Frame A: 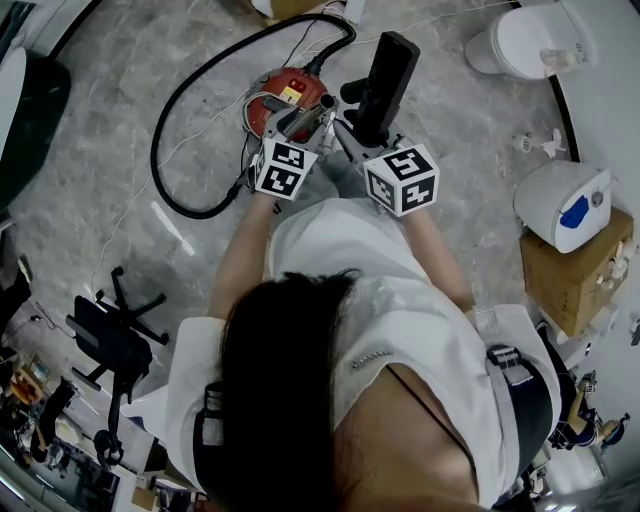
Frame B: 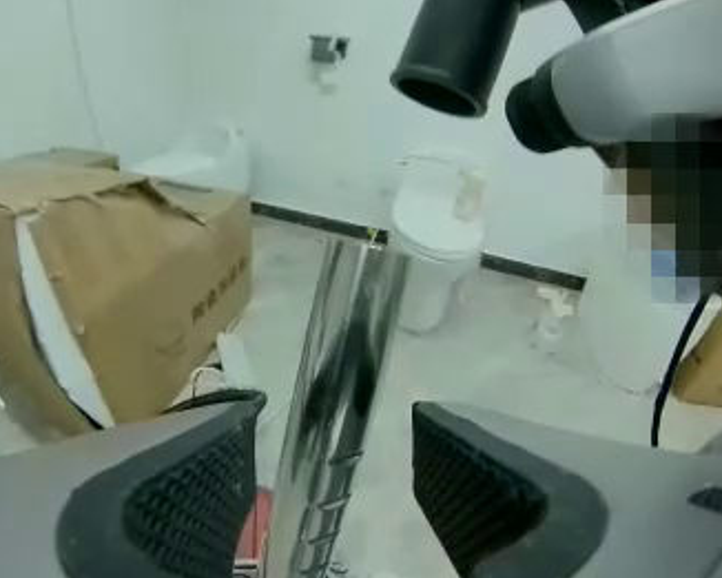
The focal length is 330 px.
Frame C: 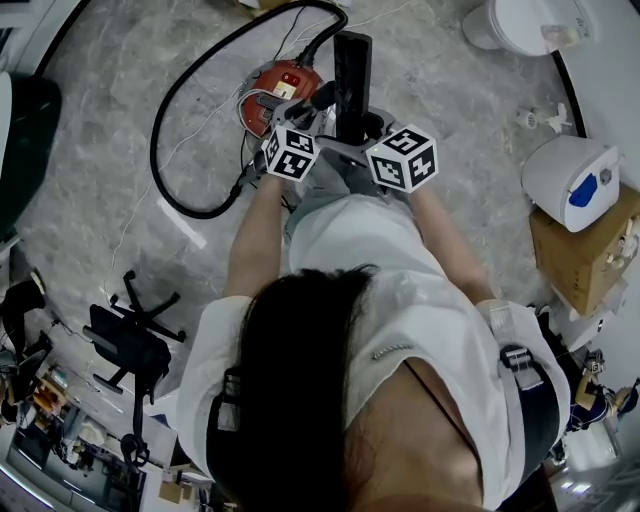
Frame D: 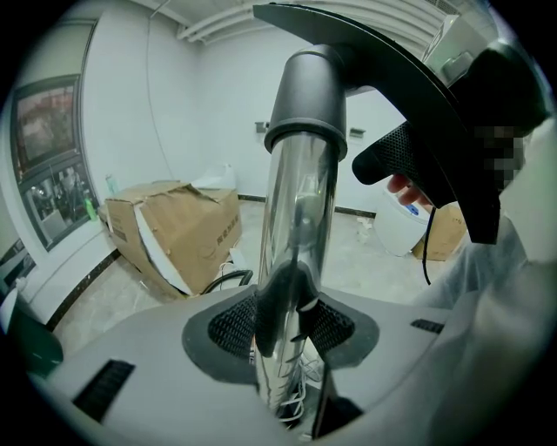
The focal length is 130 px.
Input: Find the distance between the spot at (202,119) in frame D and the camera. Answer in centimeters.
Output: Estimated at 140.5 centimetres.
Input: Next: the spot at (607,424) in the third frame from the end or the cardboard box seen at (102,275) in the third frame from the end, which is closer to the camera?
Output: Looks like the cardboard box seen at (102,275) in the third frame from the end.
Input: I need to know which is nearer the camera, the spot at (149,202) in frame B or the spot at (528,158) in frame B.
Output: I'd say the spot at (149,202) in frame B.
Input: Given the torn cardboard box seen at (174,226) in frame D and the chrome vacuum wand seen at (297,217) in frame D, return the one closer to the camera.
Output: The chrome vacuum wand sits closer.
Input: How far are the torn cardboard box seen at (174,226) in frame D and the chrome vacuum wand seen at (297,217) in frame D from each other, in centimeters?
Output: Approximately 64.6 centimetres.
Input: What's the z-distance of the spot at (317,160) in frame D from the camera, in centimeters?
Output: Around 7.4 centimetres.
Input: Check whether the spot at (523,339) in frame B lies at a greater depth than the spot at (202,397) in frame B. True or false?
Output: True
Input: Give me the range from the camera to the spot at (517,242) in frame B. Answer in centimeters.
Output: 179.8 centimetres from the camera.
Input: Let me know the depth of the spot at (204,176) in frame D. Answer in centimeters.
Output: 155.0 centimetres or so.
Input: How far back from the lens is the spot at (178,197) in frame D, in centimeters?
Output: Estimated at 52.9 centimetres.
